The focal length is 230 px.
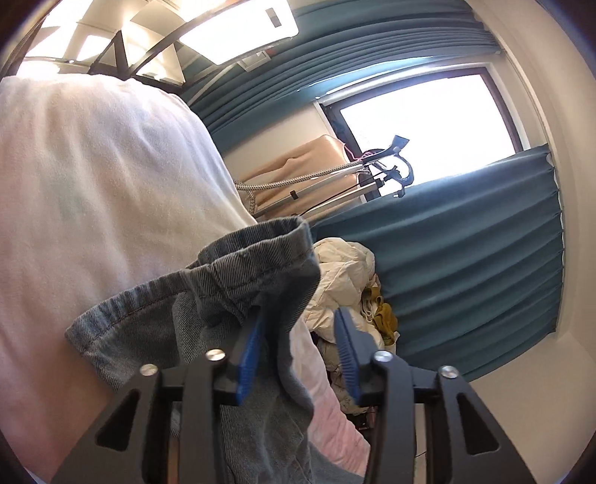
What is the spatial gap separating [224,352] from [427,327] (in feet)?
5.228

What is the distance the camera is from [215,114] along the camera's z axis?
1141mm

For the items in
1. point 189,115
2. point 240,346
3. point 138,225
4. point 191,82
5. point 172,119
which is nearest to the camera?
point 240,346

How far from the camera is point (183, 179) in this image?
0.185m

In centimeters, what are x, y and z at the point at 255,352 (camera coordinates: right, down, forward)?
(-1.8, 4.6, 8.7)

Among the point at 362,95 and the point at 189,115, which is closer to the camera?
the point at 189,115

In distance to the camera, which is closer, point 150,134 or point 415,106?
point 150,134

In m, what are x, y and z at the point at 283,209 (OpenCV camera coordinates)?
(-0.075, -0.170, 1.184)

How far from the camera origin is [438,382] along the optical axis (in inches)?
2.31

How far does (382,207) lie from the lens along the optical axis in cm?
114.0

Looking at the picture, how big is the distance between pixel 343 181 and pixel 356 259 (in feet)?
1.393

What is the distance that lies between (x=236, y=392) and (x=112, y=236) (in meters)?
0.123

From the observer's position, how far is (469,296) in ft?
3.824

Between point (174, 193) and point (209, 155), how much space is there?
0.094 m

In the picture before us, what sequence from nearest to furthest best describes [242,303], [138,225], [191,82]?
[242,303] → [138,225] → [191,82]

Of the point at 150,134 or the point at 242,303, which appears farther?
the point at 150,134

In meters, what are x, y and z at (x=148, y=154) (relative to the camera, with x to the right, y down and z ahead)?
(-0.124, -0.075, 0.151)

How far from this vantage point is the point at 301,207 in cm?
117.5

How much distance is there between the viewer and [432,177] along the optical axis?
1148 mm

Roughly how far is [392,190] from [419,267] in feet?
1.561

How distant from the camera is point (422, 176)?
117.6 cm

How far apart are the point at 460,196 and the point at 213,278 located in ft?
4.538

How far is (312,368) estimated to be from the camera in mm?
295
